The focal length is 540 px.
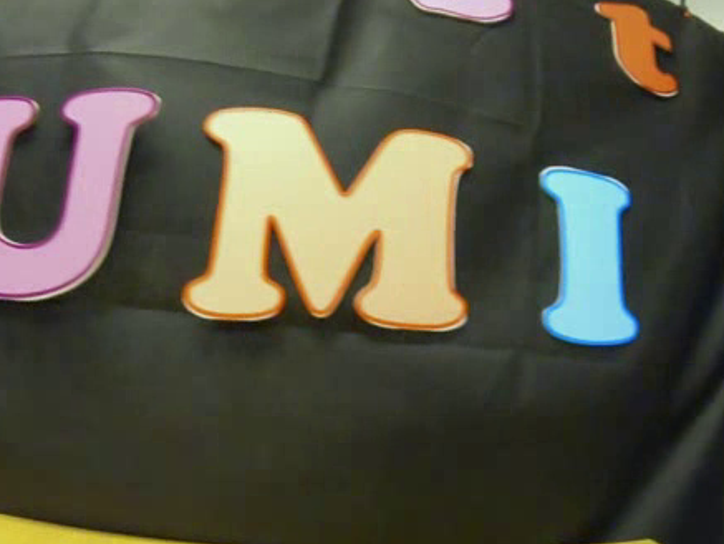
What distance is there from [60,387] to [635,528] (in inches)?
36.67

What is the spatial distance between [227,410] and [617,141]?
79.7cm

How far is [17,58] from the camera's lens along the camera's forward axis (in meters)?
0.63

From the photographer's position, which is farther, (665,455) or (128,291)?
(665,455)

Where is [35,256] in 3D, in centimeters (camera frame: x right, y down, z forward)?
(-41.9, -4.6, 59.9)

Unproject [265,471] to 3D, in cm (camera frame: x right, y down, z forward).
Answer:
(-12.6, 28.9, 63.1)

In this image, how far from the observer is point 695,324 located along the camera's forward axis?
0.79m

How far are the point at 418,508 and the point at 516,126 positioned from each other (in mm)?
668

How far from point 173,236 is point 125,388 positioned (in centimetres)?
22.9

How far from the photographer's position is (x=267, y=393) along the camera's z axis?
25.43 inches

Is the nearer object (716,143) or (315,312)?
(315,312)

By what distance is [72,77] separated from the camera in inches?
25.27

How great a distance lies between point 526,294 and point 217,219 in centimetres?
44.0

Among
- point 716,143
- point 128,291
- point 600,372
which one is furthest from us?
point 716,143

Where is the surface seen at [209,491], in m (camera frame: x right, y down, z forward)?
(-0.202, 0.317, 0.614)

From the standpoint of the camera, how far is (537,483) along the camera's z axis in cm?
69.6

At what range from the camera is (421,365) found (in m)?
0.69

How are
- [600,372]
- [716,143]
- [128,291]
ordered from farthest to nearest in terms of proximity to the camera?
1. [716,143]
2. [600,372]
3. [128,291]

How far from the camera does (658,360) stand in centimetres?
76.4

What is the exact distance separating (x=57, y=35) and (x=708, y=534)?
1465 mm

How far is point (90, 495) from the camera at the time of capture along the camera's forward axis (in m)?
0.58

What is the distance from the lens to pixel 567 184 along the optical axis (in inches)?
30.83

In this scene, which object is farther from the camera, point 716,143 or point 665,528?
point 716,143
